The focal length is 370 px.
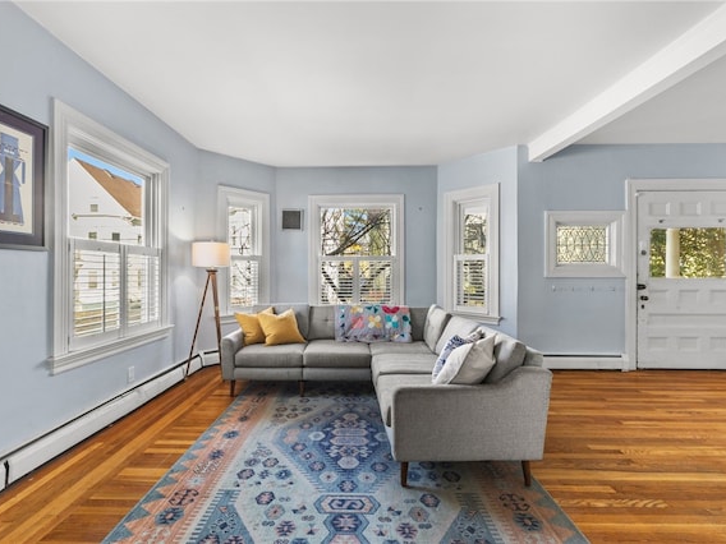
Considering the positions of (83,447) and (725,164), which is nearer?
(83,447)

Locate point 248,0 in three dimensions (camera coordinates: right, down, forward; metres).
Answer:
(-0.60, -1.42, 1.91)

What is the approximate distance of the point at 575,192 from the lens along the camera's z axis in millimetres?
4394

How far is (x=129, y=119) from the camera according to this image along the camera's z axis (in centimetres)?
301

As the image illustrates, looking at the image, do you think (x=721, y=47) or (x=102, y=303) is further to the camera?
(x=102, y=303)

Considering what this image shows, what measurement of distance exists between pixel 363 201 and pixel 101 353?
11.4 feet

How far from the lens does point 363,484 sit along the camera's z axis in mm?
2011

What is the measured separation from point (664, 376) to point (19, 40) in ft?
20.1

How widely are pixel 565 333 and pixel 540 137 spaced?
2238 mm

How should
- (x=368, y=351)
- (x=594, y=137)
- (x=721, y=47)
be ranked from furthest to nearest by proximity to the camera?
1. (x=594, y=137)
2. (x=368, y=351)
3. (x=721, y=47)

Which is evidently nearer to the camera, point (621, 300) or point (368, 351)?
point (368, 351)

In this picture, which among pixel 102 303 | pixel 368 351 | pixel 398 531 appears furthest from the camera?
pixel 368 351

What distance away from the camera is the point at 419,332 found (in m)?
3.89

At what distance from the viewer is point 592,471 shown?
221 centimetres

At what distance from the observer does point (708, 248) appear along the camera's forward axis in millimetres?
4358

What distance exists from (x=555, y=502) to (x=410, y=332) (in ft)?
6.76

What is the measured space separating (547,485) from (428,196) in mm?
3773

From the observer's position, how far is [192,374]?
398cm

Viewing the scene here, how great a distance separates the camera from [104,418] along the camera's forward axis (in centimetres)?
262

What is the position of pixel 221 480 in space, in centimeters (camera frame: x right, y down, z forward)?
(-79, 116, 202)

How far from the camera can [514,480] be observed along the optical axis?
209 cm

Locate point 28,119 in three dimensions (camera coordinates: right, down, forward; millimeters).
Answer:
(-1909, -871, 2029)

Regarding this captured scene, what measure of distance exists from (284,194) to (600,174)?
3.90 m
